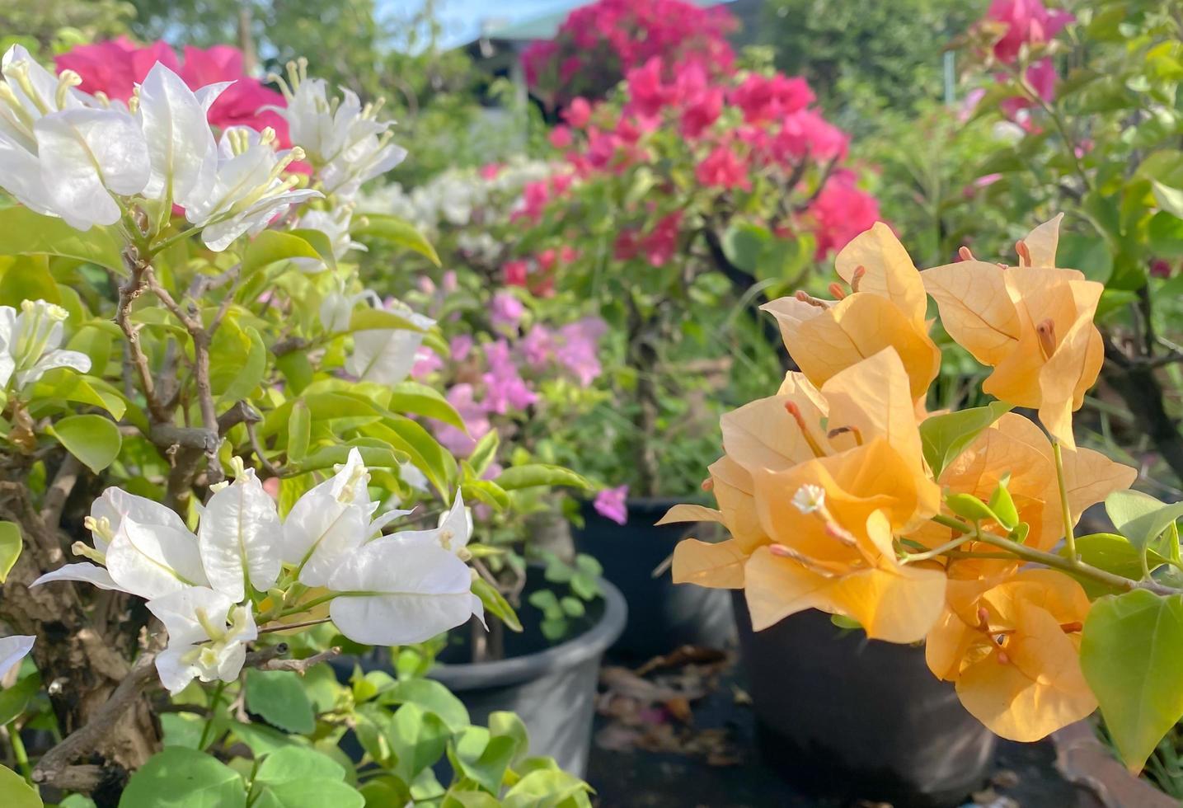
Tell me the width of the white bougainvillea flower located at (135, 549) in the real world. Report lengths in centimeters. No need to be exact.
I'd estimate 3 centimeters.
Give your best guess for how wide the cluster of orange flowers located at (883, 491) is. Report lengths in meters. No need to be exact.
roughly 0.12 meters
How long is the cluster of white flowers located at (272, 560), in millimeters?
I'd put the cluster of white flowers located at (272, 560) at 119 millimeters.
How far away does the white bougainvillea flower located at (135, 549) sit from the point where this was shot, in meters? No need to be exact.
It's roughly 0.30 meters from the lens.
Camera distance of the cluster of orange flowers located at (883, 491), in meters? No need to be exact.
0.27 meters from the camera.
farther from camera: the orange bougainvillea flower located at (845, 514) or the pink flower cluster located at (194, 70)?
The pink flower cluster, it's more distant.
